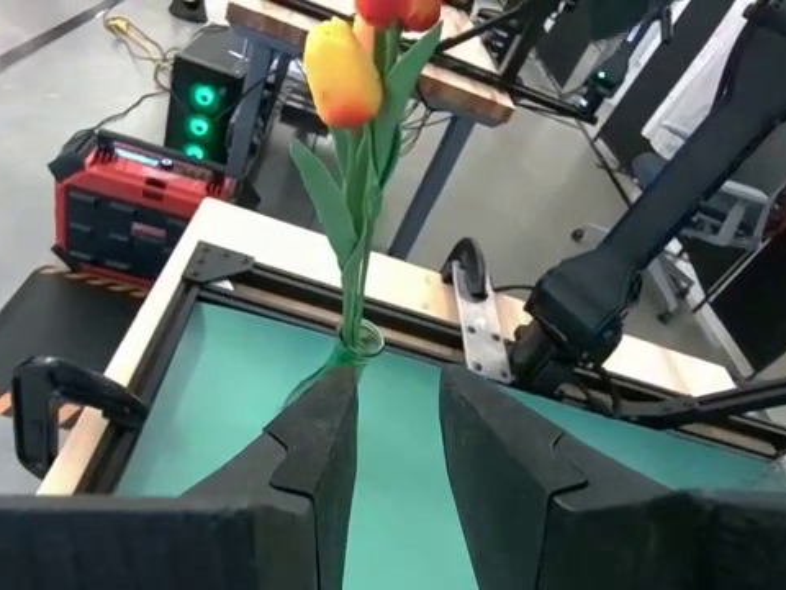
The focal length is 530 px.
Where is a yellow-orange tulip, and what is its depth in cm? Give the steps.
Pixel: (339, 64)
Opposite edges: (309, 85), (372, 62)
Apparent size = √((372 - 309)² + (85 - 62)²) = 67 px
Real size ≈ 2.8 cm
Distance from the camera = focal length × real size / apparent size = 530 × 2.8 / 67 = 22.1 cm
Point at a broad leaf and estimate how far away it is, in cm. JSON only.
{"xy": [325, 194], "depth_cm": 27.7}
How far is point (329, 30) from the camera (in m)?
0.215
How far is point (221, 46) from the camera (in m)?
1.990
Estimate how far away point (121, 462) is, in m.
0.369
